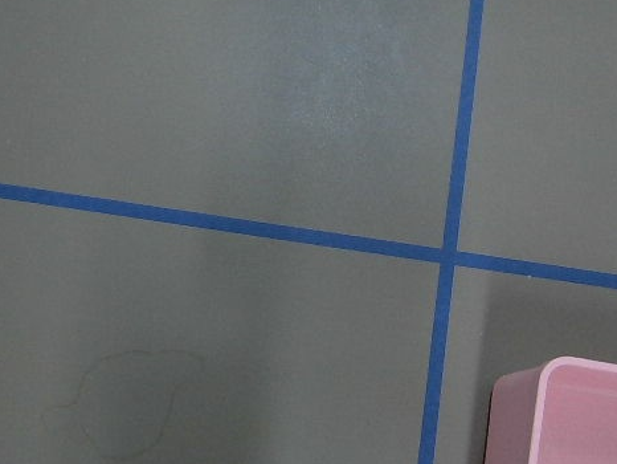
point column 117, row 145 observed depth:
43.3 cm
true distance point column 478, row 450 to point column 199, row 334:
19.9 cm
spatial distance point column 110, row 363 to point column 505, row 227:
28.3 cm
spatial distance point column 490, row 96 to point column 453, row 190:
7.6 cm
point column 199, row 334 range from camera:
40.6 cm
